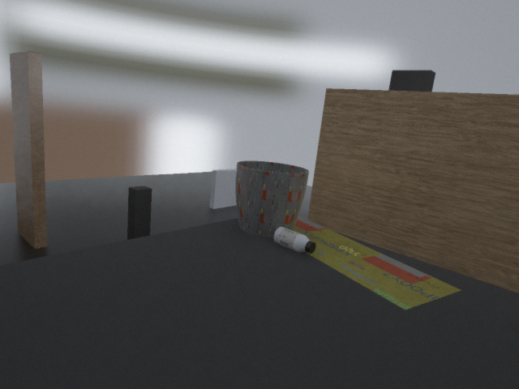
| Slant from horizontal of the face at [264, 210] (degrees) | 81 |
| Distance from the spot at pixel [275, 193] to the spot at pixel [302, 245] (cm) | 15.8 |
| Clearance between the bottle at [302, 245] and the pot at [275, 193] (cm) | 2.2 |
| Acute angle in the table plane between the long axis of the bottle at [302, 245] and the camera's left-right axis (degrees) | 43 |
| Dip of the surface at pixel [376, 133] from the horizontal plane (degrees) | 90 |
